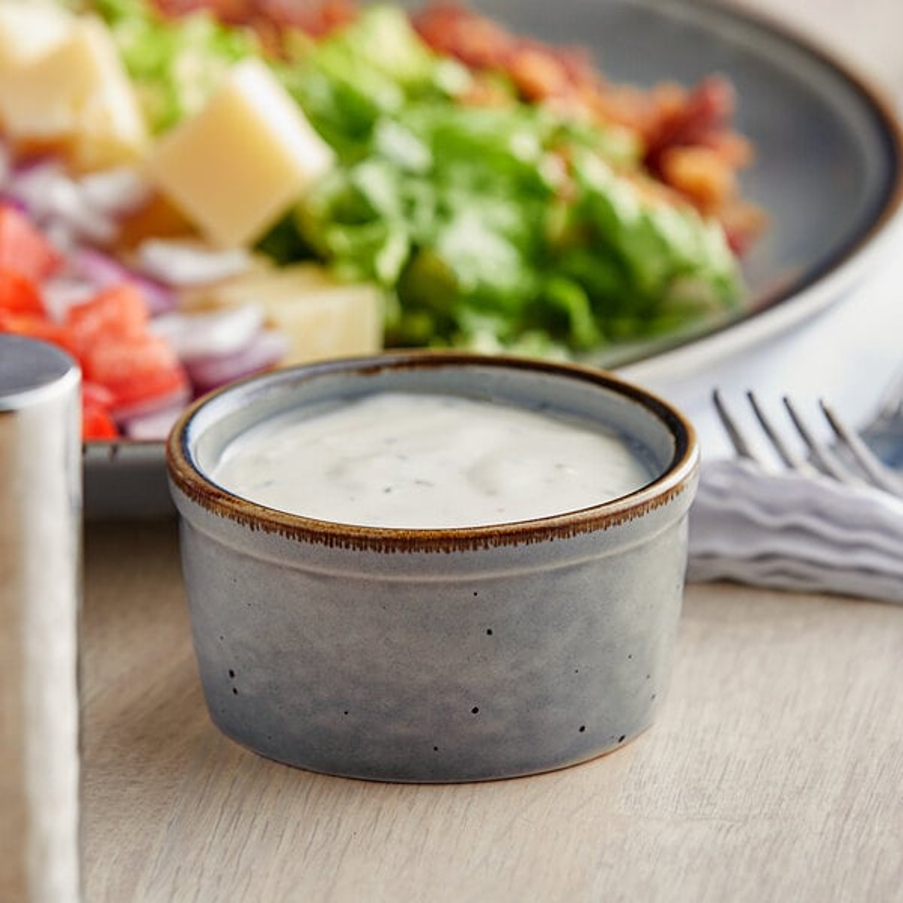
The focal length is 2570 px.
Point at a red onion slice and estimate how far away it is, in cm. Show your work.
Location: (190, 262)
Endpoints: (139, 259), (249, 267)
Size in the image = √((249 − 139)² + (267 − 259)²) = 110 px
Physical size ≈ 2.0 cm
Depth = focal length × physical size / size in the image = 2570 × 2.0 / 110 = 46.7 cm
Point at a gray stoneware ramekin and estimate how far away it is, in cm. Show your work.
Location: (435, 596)
Endpoints: (191, 601), (679, 587)
Size in the image = √((679 − 191)² + (601 − 587)²) = 488 px
Physical size ≈ 6.2 cm
Depth = focal length × physical size / size in the image = 2570 × 6.2 / 488 = 32.7 cm
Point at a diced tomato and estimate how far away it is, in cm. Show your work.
Location: (134, 369)
Endpoints: (82, 363), (187, 378)
Size in the image = √((187 − 82)² + (378 − 363)²) = 106 px
Physical size ≈ 1.7 cm
Depth = focal length × physical size / size in the image = 2570 × 1.7 / 106 = 41.2 cm
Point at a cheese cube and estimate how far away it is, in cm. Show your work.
Location: (309, 310)
Endpoints: (194, 295), (381, 331)
Size in the image = √((381 − 194)² + (331 − 295)²) = 190 px
Physical size ≈ 3.4 cm
Depth = focal length × physical size / size in the image = 2570 × 3.4 / 190 = 46.0 cm
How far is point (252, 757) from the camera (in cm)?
33.6
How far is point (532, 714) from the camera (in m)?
0.33
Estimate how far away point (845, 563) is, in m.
0.37
